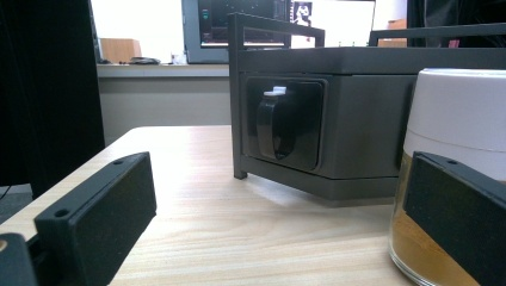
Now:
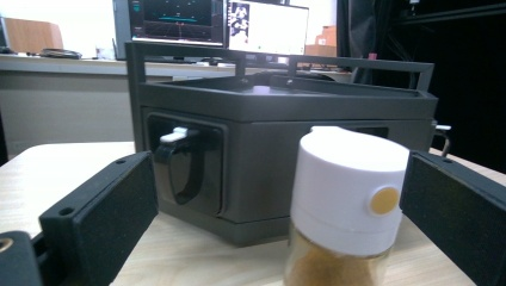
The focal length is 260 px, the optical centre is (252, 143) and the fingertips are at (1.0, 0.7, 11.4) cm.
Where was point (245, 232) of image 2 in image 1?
[339, 190]
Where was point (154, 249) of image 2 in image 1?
[250, 203]
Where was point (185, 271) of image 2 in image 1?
[282, 221]
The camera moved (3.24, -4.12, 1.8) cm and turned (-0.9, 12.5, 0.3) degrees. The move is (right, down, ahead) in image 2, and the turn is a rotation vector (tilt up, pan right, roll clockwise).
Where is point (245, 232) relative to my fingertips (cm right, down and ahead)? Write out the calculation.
Match in image 1: (339, 190)
Lens distortion: small
Without the rotation = (339, 190) rotated by (0.9, -12.5, -0.3) degrees = (279, 183)
Parallax in y = 183 - 232 = -49 px
Pixels from centre = 183 - 143 = 40 px
Depth = (focal length * move down - pixels from centre * move ahead) / parallax = (260 * (-4.12) - 40 * 1.8) / (-49) = (-1071.2 - 72) / (-49) = -1143.2 / (-49) = 23.3 cm
Right of the camera = (x - centre x) * depth / focal length = (245 - 252) * 23.3 / 260 = -0.6 cm
Down from the camera = (y - centre y) * depth / focal length = (232 - 143) * 23.3 / 260 = 8.0 cm
From the fingertips = (right, down, depth) - fingertips = (-0.6, 8.0, 23.3) - (1.0, 0.7, 11.4) = (-1.6, 7.3, 11.9) cm
Between the fingers? no
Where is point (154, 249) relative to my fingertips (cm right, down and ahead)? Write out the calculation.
Match in image 1: (250, 203)
Lens distortion: small
Without the rotation = (250, 203) rotated by (0.9, -12.5, -0.3) degrees = (193, 200)
Parallax in y = 200 - 249 = -49 px
Pixels from centre = 200 - 143 = 57 px
Depth = (focal length * move down - pixels from centre * move ahead) / parallax = (260 * (-4.12) - 57 * 1.8) / (-49) = (-1071.2 - 102.6) / (-49) = -1173.8 / (-49) = 24.0 cm
Right of the camera = (x - centre x) * depth / focal length = (154 - 252) * 24.0 / 260 = -9.0 cm
Down from the camera = (y - centre y) * depth / focal length = (249 - 143) * 24.0 / 260 = 9.8 cm
From the fingertips = (right, down, depth) - fingertips = (-9.0, 9.8, 24.0) - (1.0, 0.7, 11.4) = (-10.0, 9.1, 12.6) cm
Between the fingers? no
